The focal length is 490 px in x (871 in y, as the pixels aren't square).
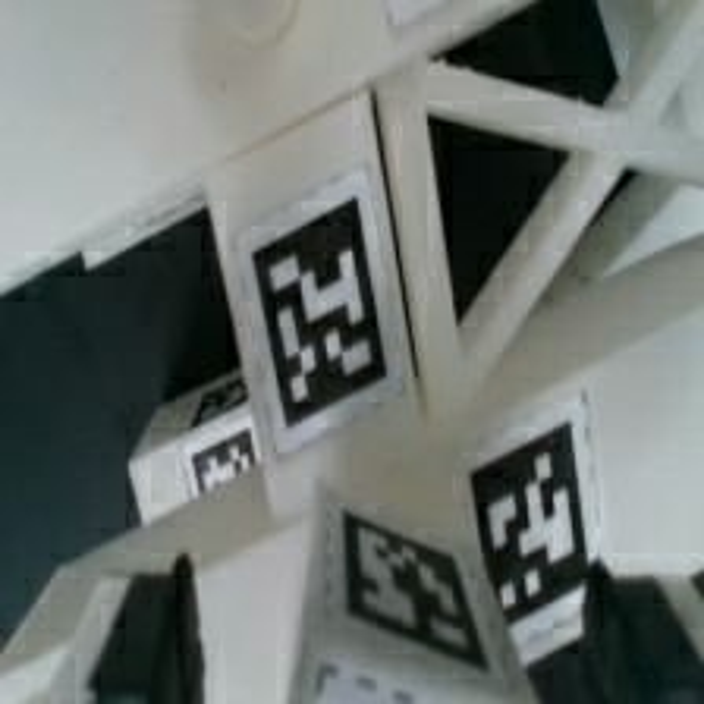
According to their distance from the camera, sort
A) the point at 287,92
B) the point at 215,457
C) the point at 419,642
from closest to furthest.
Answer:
the point at 419,642
the point at 287,92
the point at 215,457

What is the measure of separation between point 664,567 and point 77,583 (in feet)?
0.399

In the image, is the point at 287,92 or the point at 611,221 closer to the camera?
the point at 287,92

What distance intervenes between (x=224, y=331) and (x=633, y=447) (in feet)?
0.457

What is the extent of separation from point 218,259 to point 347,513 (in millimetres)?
120

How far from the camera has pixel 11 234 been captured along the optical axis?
0.087 meters

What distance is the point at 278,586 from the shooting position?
0.306 ft

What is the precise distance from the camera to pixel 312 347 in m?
0.090

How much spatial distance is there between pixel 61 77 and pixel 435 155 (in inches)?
5.00

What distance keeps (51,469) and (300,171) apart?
0.159 metres

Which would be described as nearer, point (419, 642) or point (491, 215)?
point (419, 642)

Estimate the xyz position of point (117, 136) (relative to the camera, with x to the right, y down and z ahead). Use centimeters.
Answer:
(-4.1, -2.0, 8.5)

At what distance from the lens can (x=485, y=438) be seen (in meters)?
0.093

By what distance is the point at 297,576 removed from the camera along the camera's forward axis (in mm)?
93

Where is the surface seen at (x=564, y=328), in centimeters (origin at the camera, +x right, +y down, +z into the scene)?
(4.4, -0.2, 10.5)

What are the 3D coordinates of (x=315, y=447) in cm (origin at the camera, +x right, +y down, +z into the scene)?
(-0.8, 1.1, 9.3)

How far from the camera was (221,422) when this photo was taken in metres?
0.162

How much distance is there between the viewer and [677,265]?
10.6cm

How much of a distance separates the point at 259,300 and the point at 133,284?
116 mm

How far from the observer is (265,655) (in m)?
0.095

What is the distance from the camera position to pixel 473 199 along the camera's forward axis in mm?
184

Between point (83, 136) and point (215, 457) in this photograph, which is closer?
point (83, 136)

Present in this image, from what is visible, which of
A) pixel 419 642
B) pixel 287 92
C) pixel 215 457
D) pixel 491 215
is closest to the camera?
pixel 419 642
